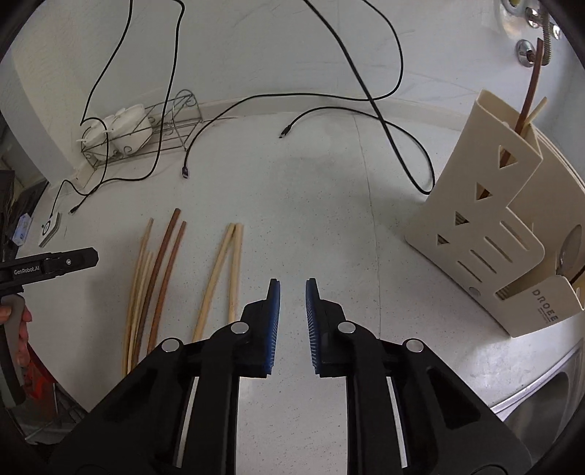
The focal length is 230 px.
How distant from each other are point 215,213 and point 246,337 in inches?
8.72

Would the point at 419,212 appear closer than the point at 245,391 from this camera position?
No

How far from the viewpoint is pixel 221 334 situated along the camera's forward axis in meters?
0.073

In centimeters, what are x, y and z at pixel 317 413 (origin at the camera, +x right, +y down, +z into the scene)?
(2.4, 16.2, 15.0)

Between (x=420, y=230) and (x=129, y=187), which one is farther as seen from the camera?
(x=129, y=187)

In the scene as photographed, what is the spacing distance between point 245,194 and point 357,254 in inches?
6.11

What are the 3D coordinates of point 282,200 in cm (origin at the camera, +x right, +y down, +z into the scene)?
(-1.1, -3.8, 27.2)

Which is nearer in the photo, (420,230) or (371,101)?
(371,101)

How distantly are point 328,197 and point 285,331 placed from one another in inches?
6.36

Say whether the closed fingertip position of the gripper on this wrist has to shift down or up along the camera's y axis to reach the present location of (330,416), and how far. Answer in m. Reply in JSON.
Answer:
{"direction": "down", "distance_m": 0.129}

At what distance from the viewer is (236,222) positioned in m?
0.261

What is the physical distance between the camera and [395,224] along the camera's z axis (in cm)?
24.0

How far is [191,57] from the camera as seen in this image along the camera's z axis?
0.281 m

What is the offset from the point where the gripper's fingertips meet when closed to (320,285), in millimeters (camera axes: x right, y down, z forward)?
(28, 17, 85)

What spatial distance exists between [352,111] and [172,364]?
1.396 ft

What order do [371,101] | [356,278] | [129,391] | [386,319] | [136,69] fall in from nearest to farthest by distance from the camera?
[129,391] → [371,101] → [386,319] → [356,278] → [136,69]

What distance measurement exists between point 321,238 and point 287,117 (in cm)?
25.3

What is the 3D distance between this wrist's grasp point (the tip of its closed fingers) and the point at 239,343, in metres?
0.061

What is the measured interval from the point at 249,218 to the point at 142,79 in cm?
39.0

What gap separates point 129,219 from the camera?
284 millimetres

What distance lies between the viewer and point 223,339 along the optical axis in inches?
2.79

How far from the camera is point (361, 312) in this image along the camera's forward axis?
19.6 centimetres

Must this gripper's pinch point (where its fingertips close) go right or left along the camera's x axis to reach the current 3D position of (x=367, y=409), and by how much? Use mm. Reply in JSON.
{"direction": "right", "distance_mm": 19}

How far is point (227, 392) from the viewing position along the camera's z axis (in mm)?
49

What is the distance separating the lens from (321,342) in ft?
0.245

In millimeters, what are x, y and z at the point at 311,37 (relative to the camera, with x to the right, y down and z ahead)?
(32, -303, 254)

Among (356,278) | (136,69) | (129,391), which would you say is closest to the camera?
(129,391)
